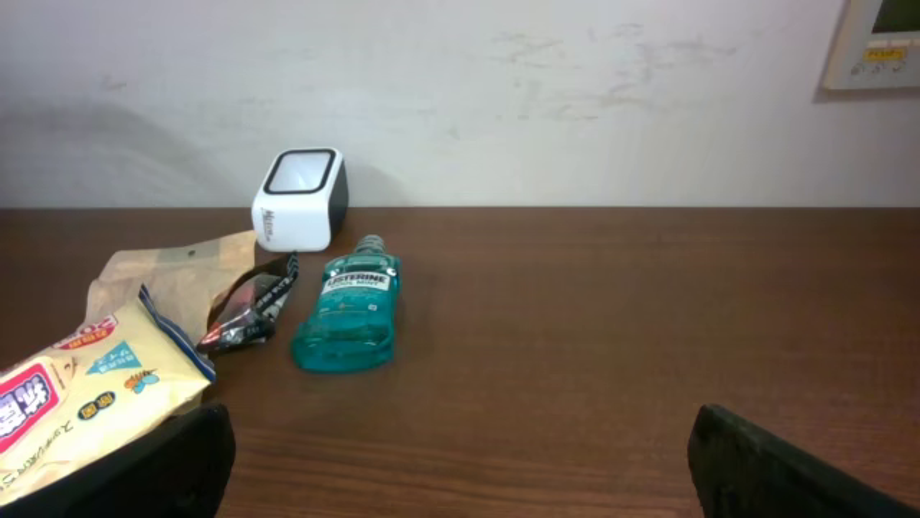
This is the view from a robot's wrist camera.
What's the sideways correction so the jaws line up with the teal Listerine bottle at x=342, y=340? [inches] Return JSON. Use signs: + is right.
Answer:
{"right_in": -3.4}
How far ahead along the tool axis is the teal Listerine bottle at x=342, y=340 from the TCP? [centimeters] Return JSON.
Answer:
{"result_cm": 22.1}
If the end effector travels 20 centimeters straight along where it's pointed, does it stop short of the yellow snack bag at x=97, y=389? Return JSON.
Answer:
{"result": false}
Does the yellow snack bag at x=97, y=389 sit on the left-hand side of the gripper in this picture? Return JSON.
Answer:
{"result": true}
